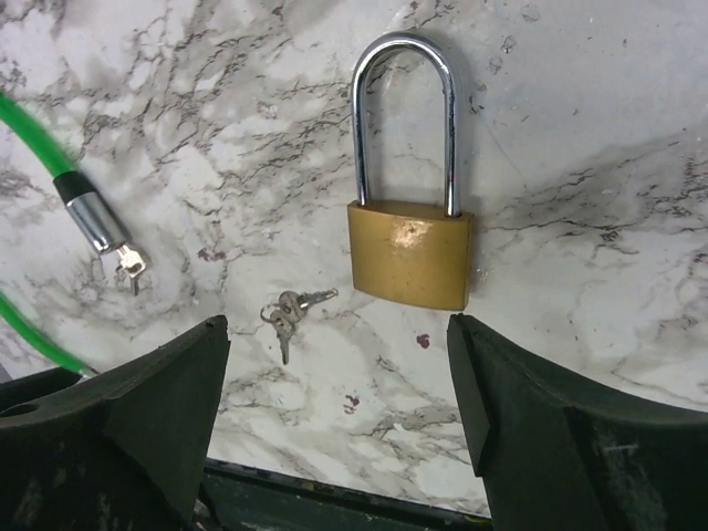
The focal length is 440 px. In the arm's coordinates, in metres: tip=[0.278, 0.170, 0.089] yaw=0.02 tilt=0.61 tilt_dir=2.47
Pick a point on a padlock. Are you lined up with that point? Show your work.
Padlock: at (412, 248)
Going straight down, the gripper lands at: (404, 257)
Offset right in the picture ≈ 0.003 m
Offset up in the picture ≈ 0.006 m
Picture right, in the arm's axes = (cos(yaw), sin(yaw)) = (cos(0.02), sin(0.02)) = (1.000, 0.020)
Picture up, in the arm's axes = (-sin(yaw), cos(yaw)) = (-0.020, 1.000)
Move = offset right × picture right + offset up × picture up = 0.003 × (1.000, 0.020) + 0.006 × (-0.020, 1.000) = (0.003, 0.006) m
Target = tip + move = (0.278, 0.170) + (0.003, 0.006) = (0.281, 0.176) m
Length of the move = √(0.003² + 0.006²) = 0.007 m
Lined up (within 0.02 m)? 0.007 < 0.02, so yes
